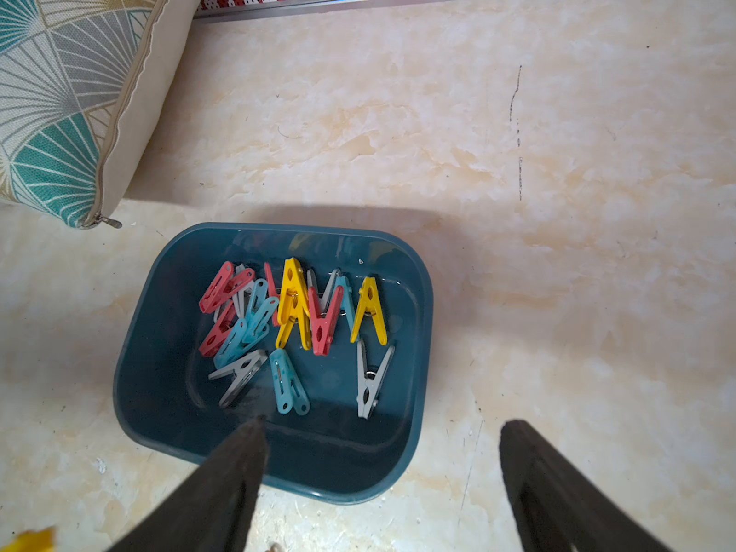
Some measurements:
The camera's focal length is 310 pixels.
gripper approach offset of the blue clothespin seen at (x=290, y=395) - 12.3 cm
end effector tip to the yellow clothespin seen at (x=370, y=305) distance - 17.0 cm
gripper advance needed to reach the red clothespin seen at (x=321, y=324) - 14.9 cm
the red clothespin seen at (x=321, y=324) lateral offset from jaws - left: 4.7 cm
